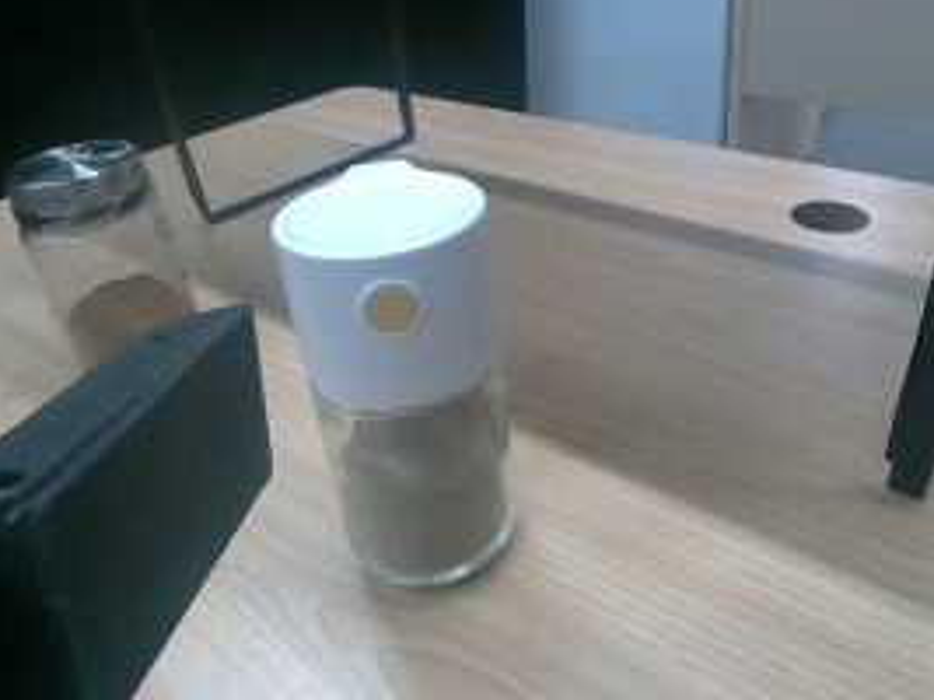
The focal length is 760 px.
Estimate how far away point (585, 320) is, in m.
0.514
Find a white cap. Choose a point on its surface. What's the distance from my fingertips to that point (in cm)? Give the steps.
Where the fingertips would meet: pixel (619, 323), depth ≈ 11.2 cm
White cap: pixel (397, 386), depth ≈ 27.5 cm
Forward = object depth - fingertip depth = 27.5 - 11.2 = 16.3 cm
Right of the fingertips ≈ -6.7 cm
Down from the fingertips ≈ 3.2 cm
Distance = √(forward² + right² + down²) = √(16.3² + (-6.7)² + 3.2²) = 17.9 cm
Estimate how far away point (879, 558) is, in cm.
33.1
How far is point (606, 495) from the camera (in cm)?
37.2
